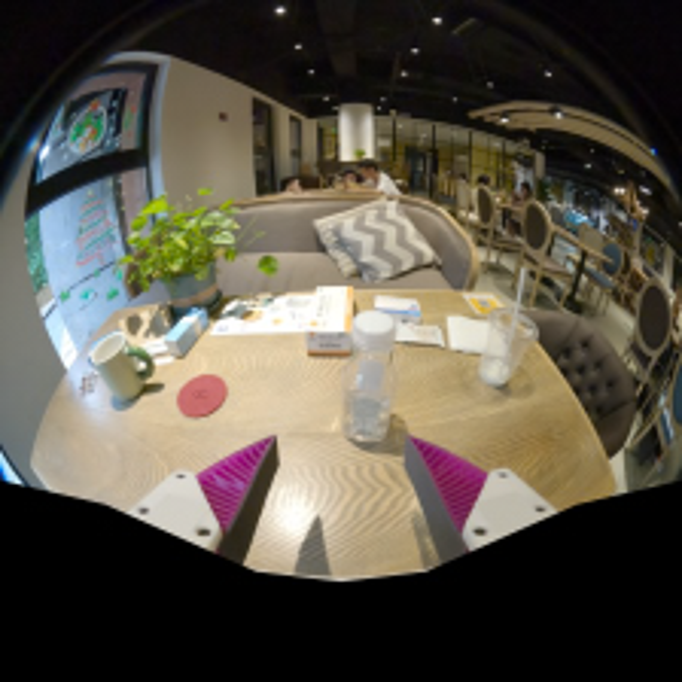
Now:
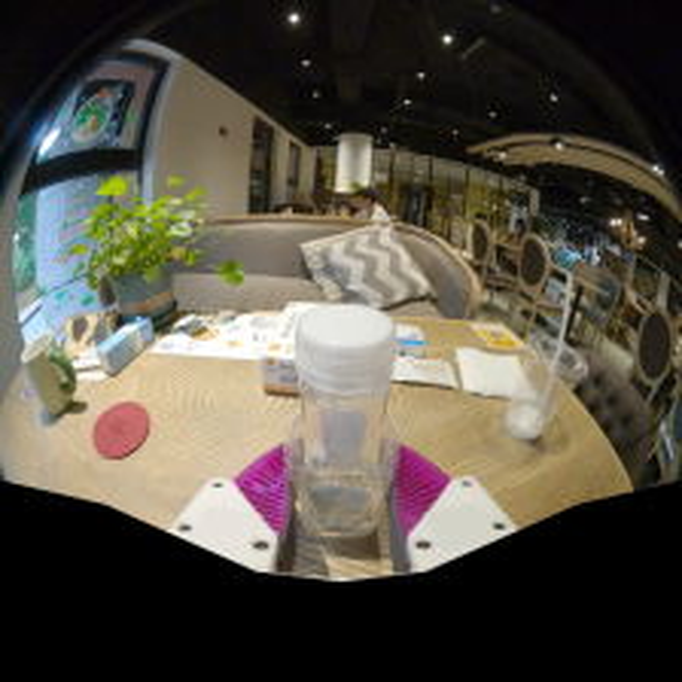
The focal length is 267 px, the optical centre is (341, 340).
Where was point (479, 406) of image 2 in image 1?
[460, 360]
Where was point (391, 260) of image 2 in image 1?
[397, 232]
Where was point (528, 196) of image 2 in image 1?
[533, 159]
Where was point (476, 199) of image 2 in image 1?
[481, 160]
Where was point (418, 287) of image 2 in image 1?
[424, 256]
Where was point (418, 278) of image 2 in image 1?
[423, 248]
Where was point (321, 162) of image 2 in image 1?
[322, 132]
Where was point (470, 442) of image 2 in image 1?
[450, 384]
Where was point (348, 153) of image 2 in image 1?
[349, 123]
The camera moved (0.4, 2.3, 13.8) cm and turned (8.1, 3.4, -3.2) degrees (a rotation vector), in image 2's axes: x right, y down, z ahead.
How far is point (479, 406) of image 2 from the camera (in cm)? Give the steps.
Same point in image 1: (460, 360)
Lens distortion: too large to triangulate
Depth: about 29.6 cm
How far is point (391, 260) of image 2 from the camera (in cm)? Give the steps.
Same point in image 1: (397, 232)
Lens distortion: too large to triangulate
Depth: about 112.1 cm
